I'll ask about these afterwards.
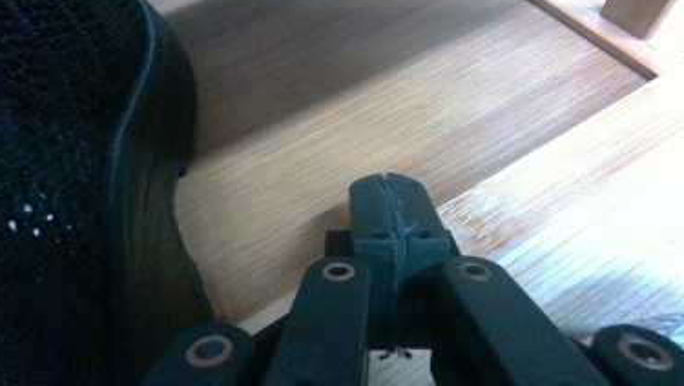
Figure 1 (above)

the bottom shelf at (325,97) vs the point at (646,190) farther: The bottom shelf at (325,97)
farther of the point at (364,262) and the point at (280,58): The point at (280,58)
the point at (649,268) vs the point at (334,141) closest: The point at (649,268)
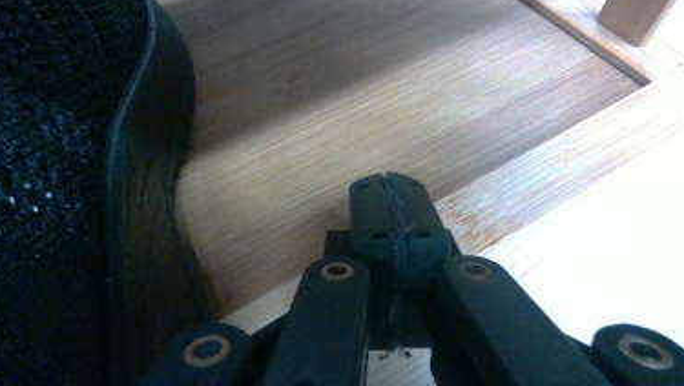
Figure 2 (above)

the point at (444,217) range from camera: 0.117 metres
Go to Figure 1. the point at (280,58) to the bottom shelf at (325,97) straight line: 0.030 metres
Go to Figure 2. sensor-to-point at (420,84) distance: 0.151 metres
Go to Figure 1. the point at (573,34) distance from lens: 0.152 metres
